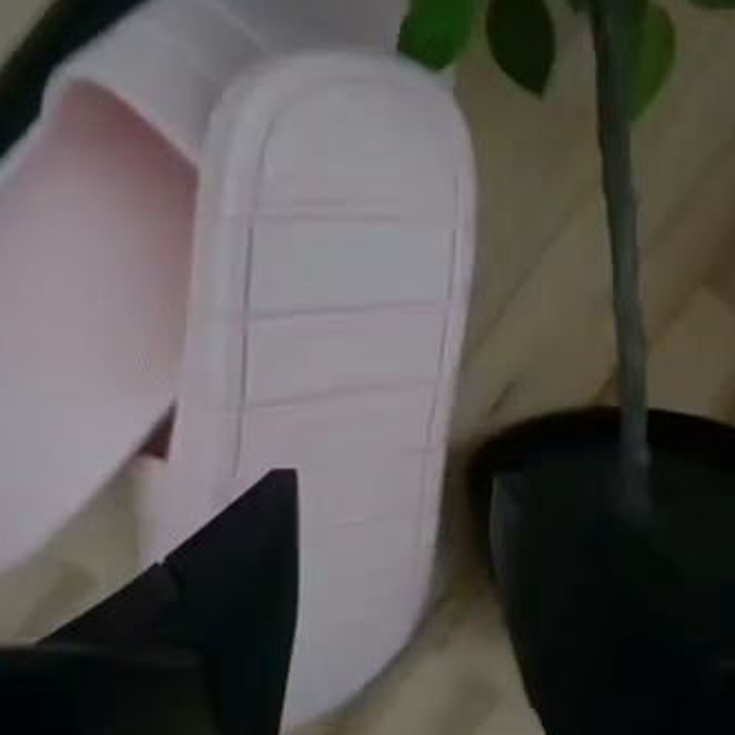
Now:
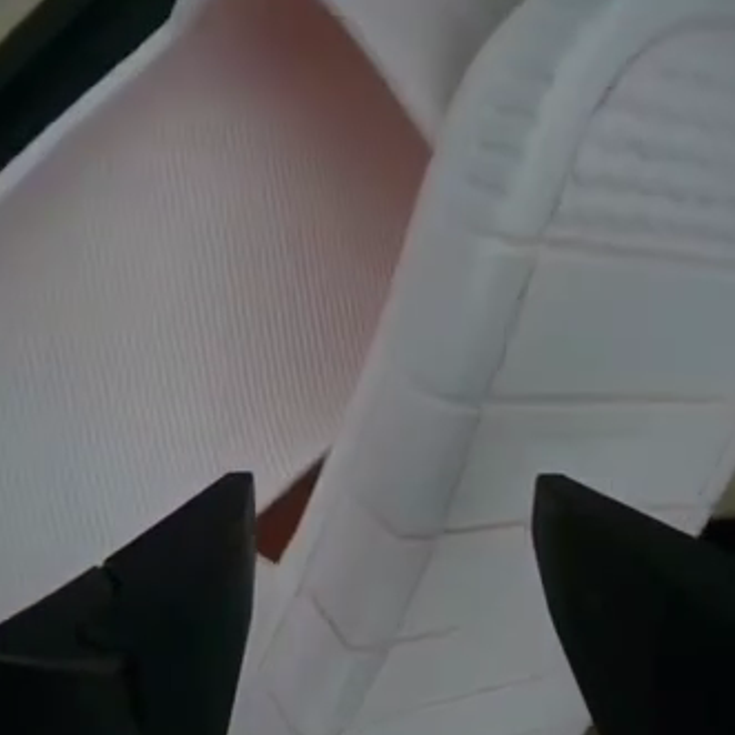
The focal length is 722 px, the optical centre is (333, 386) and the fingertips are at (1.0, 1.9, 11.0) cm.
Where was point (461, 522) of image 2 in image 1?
[260, 398]
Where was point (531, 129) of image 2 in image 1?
[229, 154]
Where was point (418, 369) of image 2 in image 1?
[204, 303]
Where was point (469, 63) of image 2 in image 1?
[206, 122]
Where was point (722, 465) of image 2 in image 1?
[447, 350]
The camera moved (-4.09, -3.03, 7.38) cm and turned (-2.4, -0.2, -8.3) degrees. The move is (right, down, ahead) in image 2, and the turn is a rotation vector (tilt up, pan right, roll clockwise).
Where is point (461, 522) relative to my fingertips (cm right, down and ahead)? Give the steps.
Same point in image 1: (260, 398)
Lens distortion: small
With the camera's turn undone = (260, 398) rotated by (2.4, 0.2, 8.3) degrees = (264, 357)
Disparity in x = 264 − 461 = -197 px
Pixels from centre = 264 − 333 = -69 px
Depth = (focal length × move right − pixels from centre × move ahead) ÷ disparity = (722 × (-4.09) − (-69) × 7.38) ÷ (-197) = (-2952.98 − (-509.22)) ÷ (-197) = -2443.76 ÷ (-197) = 12.4 cm
Right of the camera = (x − centre x) × depth ÷ focal length = (461 − 333) × 12.4 ÷ 722 = 2.2 cm
Down from the camera = (y − centre y) × depth ÷ focal length = (522 − 386) × 12.4 ÷ 722 = 2.3 cm
From the fingertips = (right, down, depth) − fingertips = (2.2, 2.3, 12.4) − (1.0, 1.9, 11.0) = (1.2, 0.4, 1.4) cm
Would closing now pinch that exact spot? maybe
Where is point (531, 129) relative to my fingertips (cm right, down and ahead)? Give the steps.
Same point in image 1: (229, 154)
Lens distortion: small
With the camera's turn undone = (229, 154) rotated by (2.4, 0.2, 8.3) degrees = (267, 108)
Disparity in x = 267 − 531 = -264 px
Pixels from centre = 267 − 333 = -66 px
Depth = (focal length × move right − pixels from centre × move ahead) ÷ disparity = (722 × (-4.09) − (-66) × 7.38) ÷ (-264) = (-2952.98 − (-487.08)) ÷ (-264) = -2465.9 ÷ (-264) = 9.3 cm
Right of the camera = (x − centre x) × depth ÷ focal length = (531 − 333) × 9.3 ÷ 722 = 2.6 cm
Down from the camera = (y − centre y) × depth ÷ focal length = (129 − 386) × 9.3 ÷ 722 = -3.3 cm
From the fingertips = (right, down, depth) − fingertips = (2.6, -3.3, 9.3) − (1.0, 1.9, 11.0) = (1.6, -5.2, -1.7) cm
Would closing now pinch that exact spot? no
